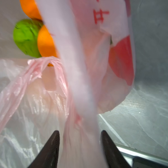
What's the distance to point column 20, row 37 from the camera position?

Approximately 16.6 centimetres.

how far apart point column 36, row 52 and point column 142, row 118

Approximately 23.0 centimetres.

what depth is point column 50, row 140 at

Approximately 7.8 centimetres.

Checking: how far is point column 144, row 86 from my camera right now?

Approximately 16.4 centimetres.

